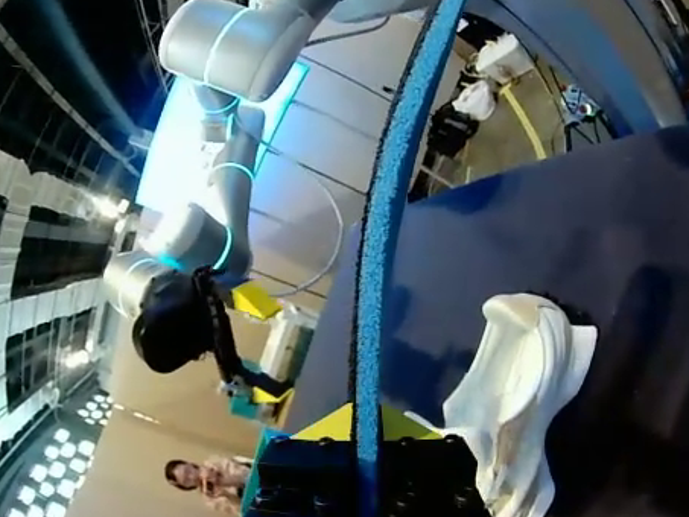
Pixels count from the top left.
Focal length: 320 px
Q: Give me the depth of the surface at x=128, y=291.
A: 14.5 inches
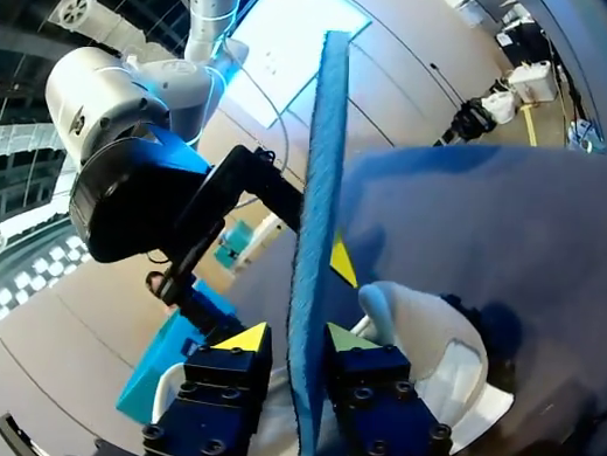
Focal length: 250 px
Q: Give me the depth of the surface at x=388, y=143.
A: 77.6 inches
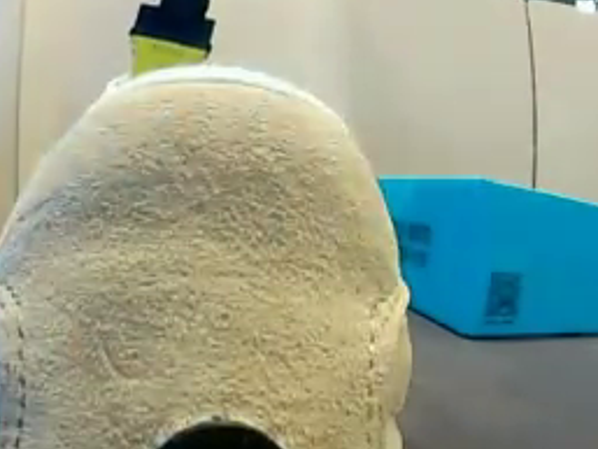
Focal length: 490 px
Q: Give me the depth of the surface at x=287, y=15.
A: 69.9 inches
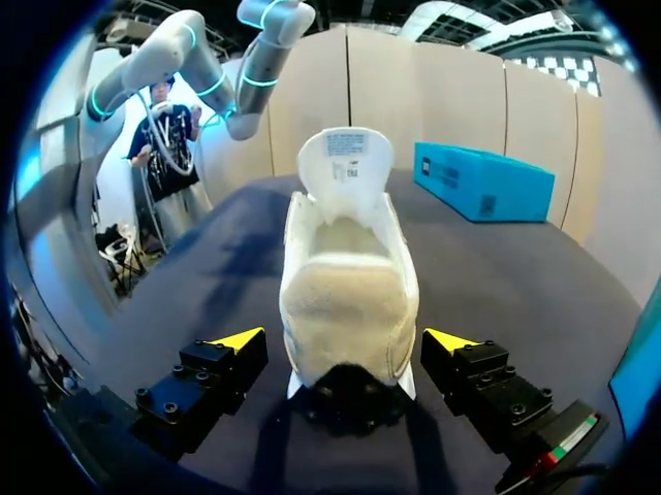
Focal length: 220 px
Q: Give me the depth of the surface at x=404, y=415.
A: 4.8 inches
